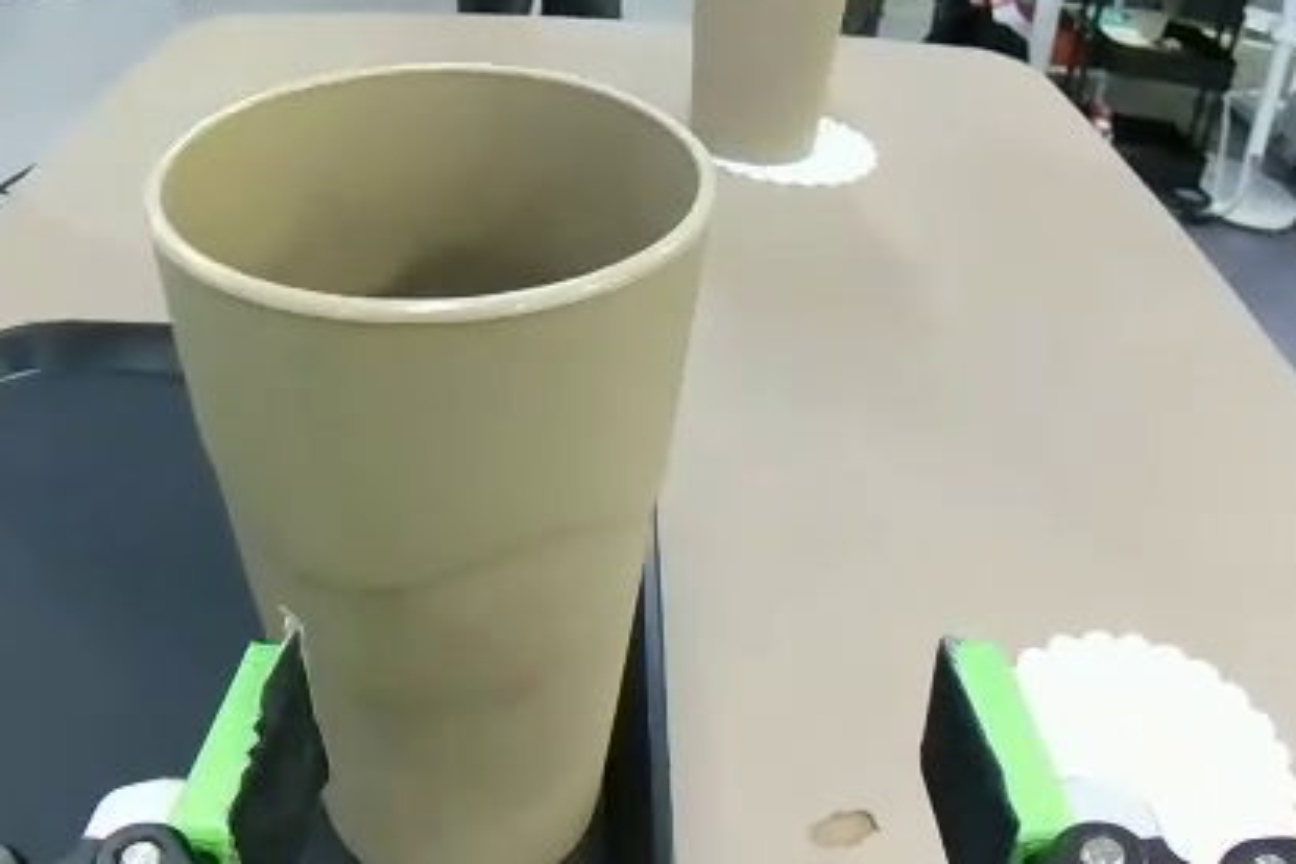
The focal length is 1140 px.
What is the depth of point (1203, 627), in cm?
30.6
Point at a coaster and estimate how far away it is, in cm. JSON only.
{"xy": [846, 154], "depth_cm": 57.8}
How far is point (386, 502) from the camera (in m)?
0.15
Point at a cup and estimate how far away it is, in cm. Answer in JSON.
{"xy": [436, 267], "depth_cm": 22.0}
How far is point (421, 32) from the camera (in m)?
0.71
